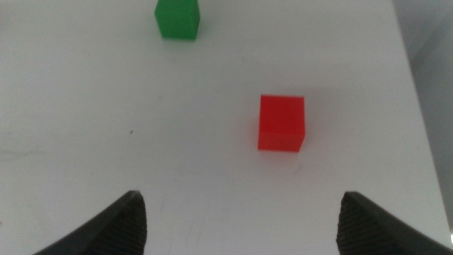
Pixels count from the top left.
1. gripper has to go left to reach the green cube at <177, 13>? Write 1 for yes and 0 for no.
1
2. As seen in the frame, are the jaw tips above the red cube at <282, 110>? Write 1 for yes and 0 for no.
0
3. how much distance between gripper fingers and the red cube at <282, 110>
Roughly 25.2 cm
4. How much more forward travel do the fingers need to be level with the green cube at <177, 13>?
Roughly 36.9 cm
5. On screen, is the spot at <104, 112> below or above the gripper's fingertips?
Above
